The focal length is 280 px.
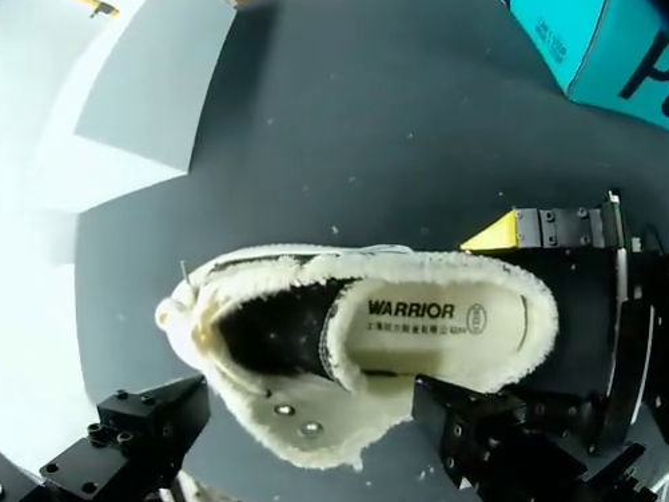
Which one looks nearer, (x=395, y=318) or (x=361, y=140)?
(x=395, y=318)

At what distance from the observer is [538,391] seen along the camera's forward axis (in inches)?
5.34

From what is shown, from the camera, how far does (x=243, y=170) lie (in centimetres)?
24.2

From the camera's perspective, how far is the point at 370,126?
0.671ft

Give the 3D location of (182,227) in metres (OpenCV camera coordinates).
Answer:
(-0.157, -0.028, 0.263)

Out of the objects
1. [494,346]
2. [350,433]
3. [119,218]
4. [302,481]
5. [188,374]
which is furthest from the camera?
[119,218]

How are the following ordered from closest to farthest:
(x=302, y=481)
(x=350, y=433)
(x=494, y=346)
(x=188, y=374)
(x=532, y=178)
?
(x=350, y=433), (x=494, y=346), (x=532, y=178), (x=302, y=481), (x=188, y=374)

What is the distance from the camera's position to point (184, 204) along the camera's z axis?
0.27 metres

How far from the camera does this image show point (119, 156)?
199 millimetres

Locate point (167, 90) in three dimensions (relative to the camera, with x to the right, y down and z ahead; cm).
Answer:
(-16.8, -17.7, 22.3)

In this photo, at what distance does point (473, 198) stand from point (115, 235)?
1.424 feet

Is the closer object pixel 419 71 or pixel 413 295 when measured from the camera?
pixel 413 295

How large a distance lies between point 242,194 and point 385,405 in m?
0.20

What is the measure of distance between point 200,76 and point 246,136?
0.418 feet

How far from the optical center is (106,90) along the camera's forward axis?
0.16 m

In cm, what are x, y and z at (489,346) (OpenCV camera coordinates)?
(9.0, 5.2, 13.8)

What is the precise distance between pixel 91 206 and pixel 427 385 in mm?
553

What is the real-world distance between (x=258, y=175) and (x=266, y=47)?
0.17 meters

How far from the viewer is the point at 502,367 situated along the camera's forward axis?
0.12 metres

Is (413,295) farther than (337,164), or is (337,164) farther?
(337,164)

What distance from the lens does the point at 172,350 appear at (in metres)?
0.25

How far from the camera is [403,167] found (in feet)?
0.63

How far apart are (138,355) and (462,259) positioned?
369 millimetres
